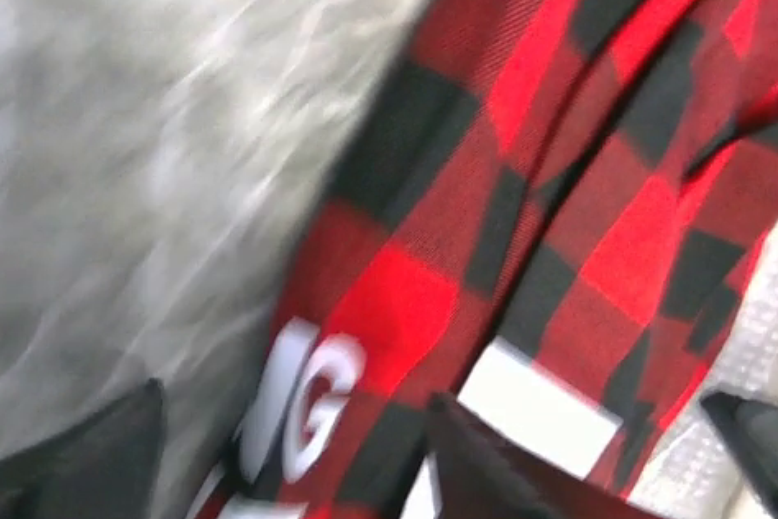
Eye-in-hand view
How far must the jaws travel forward to reach the level of the plaid shirt located at <611, 102>? Reply in plain English.
Looks like 3.7 inches.

How far must I translate sideways so my jaws align with the plaid shirt located at <611, 102>? Reply in plain English.
3.6 inches to the right to line up with the plaid shirt located at <611, 102>.

